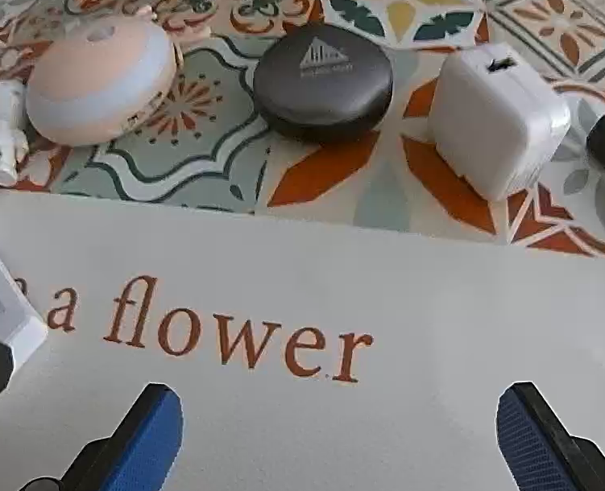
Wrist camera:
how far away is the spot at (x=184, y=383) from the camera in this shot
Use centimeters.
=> Roughly 15.2 cm.
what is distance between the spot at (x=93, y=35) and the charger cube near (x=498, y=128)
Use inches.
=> Roughly 6.6 in.
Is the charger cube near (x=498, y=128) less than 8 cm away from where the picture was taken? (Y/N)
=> N.
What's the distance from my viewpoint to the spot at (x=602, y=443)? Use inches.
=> Roughly 5.2 in.
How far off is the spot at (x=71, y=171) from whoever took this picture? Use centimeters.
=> Roughly 19.5 cm.
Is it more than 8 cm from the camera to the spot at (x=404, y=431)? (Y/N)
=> Y.
